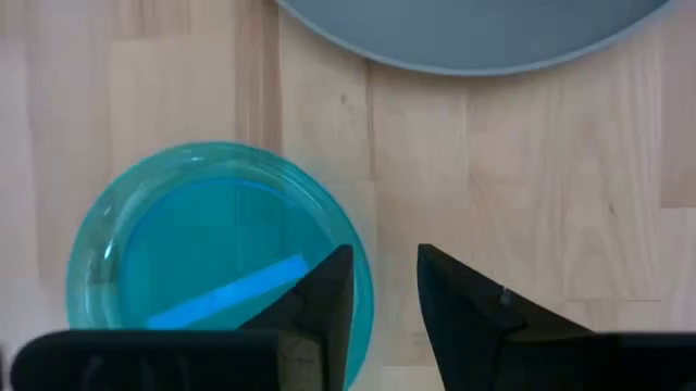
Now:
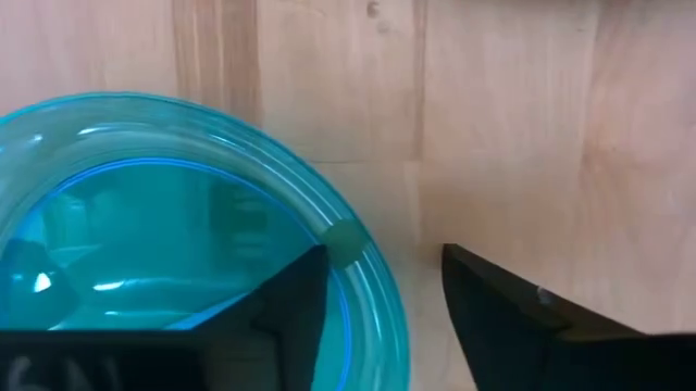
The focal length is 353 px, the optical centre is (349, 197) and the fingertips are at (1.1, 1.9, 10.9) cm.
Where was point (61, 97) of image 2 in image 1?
[175, 145]
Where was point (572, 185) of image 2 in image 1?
[464, 191]
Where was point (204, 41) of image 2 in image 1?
[252, 116]
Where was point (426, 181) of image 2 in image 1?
[379, 192]
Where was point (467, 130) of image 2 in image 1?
[400, 162]
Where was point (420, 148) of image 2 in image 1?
[374, 173]
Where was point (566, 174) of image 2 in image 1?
[459, 185]
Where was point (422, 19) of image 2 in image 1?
[370, 102]
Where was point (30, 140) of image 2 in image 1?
[159, 169]
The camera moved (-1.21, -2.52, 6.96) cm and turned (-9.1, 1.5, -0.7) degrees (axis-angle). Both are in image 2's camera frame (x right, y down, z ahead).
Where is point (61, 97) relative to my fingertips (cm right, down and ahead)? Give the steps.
Same point in image 1: (175, 145)
Lens distortion: small
Corrected for the turn = (175, 145) rotated by (9.1, -1.5, 0.7) degrees = (157, 82)
Parallax in x = 157 − 61 = 96 px
Pixels from centre = 157 − 349 = -192 px
Depth = (focal length × move right − pixels from centre × move ahead) / parallax = (353 × (-1.21) − (-192) × 6.96) / 96 = (-427.13 − (-1336.32)) / 96 = 909.19 / 96 = 9.5 cm
Right of the camera = (x − centre x) × depth / focal length = (61 − 349) × 9.5 / 353 = -7.8 cm
Down from the camera = (y − centre y) × depth / focal length = (97 − 197) × 9.5 / 353 = -2.7 cm
Offset = (right, down, depth) − fingertips = (-7.8, -2.7, 9.5) − (1.1, 1.9, 10.9) = (-8.9, -4.6, -1.4) cm
Would closing now pinch that exact spot? no
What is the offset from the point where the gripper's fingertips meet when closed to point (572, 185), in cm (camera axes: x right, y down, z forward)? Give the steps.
Same point in image 1: (464, 191)
Lens distortion: small
Corrected for the turn = (464, 191) rotated by (9.1, -1.5, 0.7) degrees = (456, 136)
Parallax in x = 456 − 572 = -116 px
Pixels from centre = 456 − 349 = 107 px
Depth = (focal length × move right − pixels from centre × move ahead) / parallax = (353 × (-1.21) − 107 × 6.96) / (-116) = (-427.13 − 744.72) / (-116) = -1171.85 / (-116) = 10.1 cm
Right of the camera = (x − centre x) × depth / focal length = (572 − 349) × 10.1 / 353 = 6.4 cm
Down from the camera = (y − centre y) × depth / focal length = (185 − 197) × 10.1 / 353 = -0.3 cm
Offset = (right, down, depth) − fingertips = (6.4, -0.3, 10.1) − (1.1, 1.9, 10.9) = (5.3, -2.2, -0.8) cm
Would closing now pinch that exact spot? no
